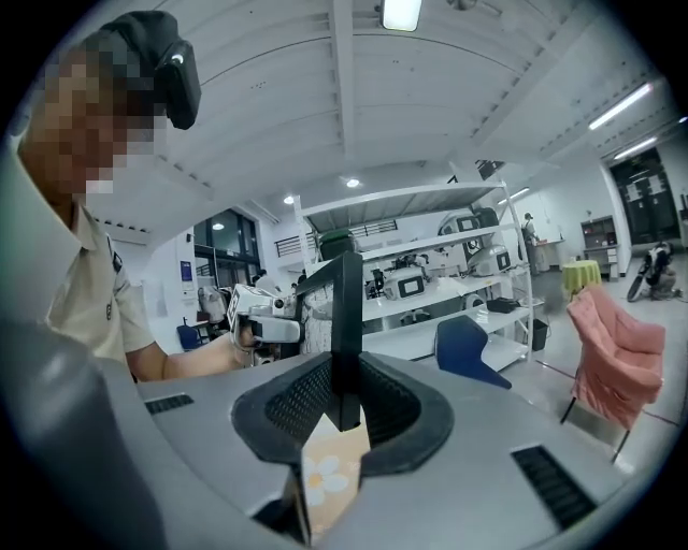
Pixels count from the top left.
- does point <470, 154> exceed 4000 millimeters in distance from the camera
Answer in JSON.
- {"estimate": false}
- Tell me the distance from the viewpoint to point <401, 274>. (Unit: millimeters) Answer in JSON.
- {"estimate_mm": 1266}
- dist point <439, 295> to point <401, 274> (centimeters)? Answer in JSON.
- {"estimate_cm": 33.4}
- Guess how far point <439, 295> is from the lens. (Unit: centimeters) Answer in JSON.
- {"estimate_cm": 108.6}
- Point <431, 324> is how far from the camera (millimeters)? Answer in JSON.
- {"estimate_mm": 1499}
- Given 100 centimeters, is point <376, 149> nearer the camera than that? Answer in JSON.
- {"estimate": false}
